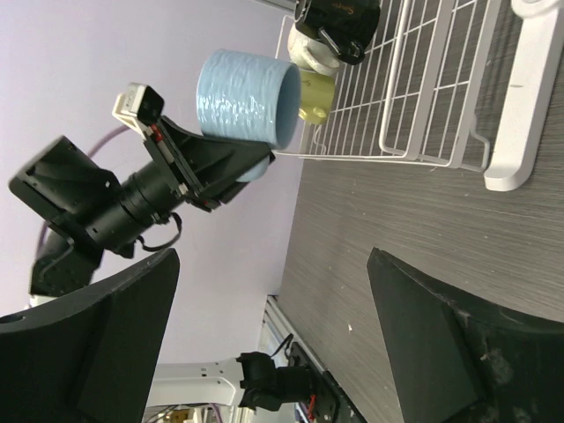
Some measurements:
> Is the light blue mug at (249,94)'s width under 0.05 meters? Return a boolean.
False
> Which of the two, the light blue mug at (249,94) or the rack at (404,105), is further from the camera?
The rack.
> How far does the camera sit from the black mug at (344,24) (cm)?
50.4 centimeters.
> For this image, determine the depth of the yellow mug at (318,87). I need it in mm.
608 millimeters.
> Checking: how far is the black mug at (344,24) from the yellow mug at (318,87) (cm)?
12.1 centimeters.
